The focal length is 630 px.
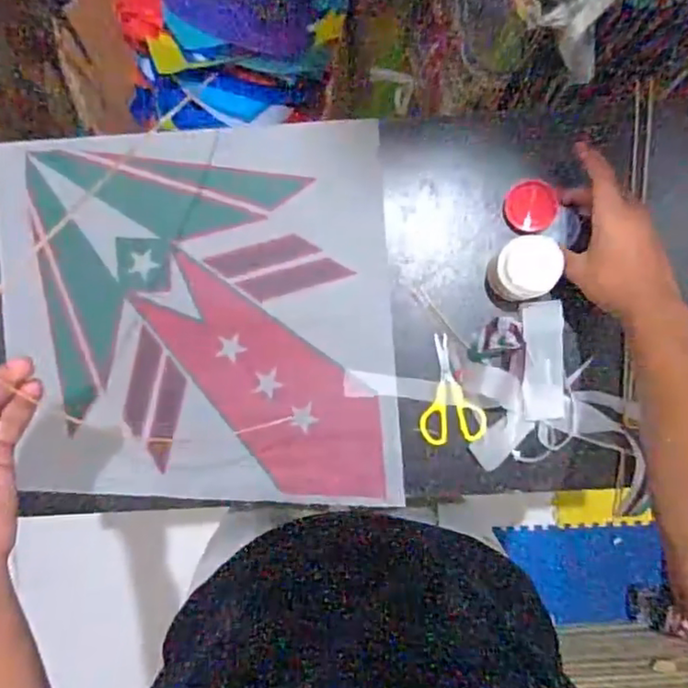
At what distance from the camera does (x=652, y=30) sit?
677 millimetres

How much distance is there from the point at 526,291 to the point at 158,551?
1164 millimetres

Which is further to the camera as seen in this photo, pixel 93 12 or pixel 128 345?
pixel 93 12

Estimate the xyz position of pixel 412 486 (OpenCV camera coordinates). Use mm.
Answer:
(72, 149, 656)

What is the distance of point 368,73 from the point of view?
116.5 cm

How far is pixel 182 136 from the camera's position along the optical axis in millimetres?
669

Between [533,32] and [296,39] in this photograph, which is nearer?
[533,32]

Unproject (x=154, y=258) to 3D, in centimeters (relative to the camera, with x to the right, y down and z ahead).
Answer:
(-20.1, -9.0, 66.2)

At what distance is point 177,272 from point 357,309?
19.4 cm

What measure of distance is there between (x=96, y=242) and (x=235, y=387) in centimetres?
21.3

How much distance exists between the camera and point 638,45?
68.3 cm

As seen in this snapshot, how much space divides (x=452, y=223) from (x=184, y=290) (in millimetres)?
290

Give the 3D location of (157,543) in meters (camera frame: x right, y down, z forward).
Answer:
(-0.427, 0.457, 1.436)

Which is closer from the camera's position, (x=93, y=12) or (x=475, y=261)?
(x=475, y=261)

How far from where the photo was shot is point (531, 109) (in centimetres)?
72.0

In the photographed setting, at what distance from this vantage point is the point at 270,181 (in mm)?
668

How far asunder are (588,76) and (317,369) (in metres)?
0.431

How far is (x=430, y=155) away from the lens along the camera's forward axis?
68.2 cm

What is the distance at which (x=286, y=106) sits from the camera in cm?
120.9

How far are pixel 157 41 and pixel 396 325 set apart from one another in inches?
35.29

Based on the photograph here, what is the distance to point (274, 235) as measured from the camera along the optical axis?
2.185 ft
